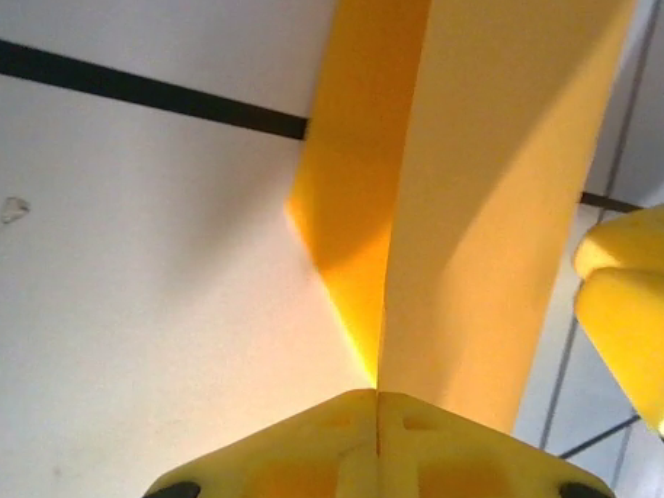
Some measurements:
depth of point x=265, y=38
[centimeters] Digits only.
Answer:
9
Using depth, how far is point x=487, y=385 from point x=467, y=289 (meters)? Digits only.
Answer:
0.04
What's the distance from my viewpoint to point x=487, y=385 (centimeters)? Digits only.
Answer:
16
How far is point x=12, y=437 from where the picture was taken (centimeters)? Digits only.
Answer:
8
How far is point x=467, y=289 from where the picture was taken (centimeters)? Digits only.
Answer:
14
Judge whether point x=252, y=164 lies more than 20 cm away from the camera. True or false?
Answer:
false
